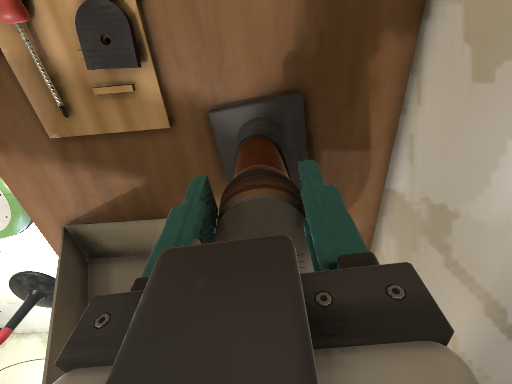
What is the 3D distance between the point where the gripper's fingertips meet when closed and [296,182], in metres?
0.234

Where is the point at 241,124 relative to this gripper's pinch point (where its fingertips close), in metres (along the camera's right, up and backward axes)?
(-0.019, 0.086, -0.176)

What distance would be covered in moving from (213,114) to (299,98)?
111mm

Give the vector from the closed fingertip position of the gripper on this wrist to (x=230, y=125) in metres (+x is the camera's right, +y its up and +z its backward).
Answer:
(-0.034, 0.085, -0.177)

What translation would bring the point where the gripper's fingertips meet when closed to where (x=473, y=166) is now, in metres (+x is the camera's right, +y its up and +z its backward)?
(0.200, 0.020, -0.074)

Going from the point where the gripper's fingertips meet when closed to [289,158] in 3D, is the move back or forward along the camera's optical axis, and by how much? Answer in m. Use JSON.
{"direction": "forward", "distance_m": 0.203}

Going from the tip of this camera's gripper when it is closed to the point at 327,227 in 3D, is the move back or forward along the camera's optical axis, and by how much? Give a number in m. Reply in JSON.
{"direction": "back", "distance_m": 0.059}

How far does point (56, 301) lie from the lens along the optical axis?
0.312 meters

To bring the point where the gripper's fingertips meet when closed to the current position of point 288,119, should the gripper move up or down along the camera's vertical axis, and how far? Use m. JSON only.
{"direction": "up", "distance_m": 0.092}

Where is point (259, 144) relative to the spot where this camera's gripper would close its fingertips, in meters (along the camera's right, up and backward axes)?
(0.003, 0.038, -0.060)

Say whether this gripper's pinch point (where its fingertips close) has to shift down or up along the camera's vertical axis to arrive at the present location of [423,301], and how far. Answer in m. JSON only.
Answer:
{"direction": "down", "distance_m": 0.029}

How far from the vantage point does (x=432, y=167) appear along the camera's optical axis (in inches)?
11.36

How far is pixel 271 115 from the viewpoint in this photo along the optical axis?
32.8cm

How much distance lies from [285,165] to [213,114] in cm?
14.7

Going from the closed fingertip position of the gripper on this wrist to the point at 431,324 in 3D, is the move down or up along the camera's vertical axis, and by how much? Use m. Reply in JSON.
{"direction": "down", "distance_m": 0.032}

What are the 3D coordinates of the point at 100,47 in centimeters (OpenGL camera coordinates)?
(-17.0, 15.8, -27.6)

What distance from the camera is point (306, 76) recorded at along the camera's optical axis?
315 mm

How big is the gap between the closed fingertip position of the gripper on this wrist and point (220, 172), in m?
0.238

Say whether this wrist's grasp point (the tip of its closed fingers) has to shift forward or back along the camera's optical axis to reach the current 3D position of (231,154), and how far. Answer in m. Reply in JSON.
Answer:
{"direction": "forward", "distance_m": 0.200}

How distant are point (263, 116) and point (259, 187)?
0.202m
